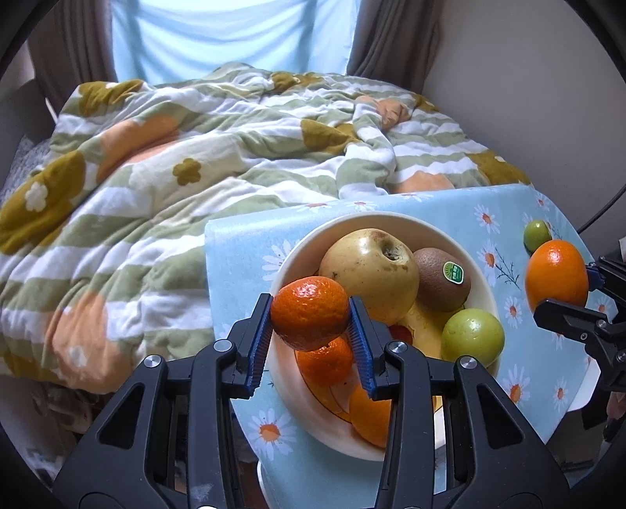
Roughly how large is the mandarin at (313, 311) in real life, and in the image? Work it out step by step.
Real size: about 3.6 cm
Edges: (274, 329), (347, 296)
Size in pixels = sqrt((347 - 274)^2 + (329 - 296)^2) = 80 px
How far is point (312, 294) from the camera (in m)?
0.100
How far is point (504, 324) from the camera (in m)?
0.192
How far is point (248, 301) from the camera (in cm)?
18.4
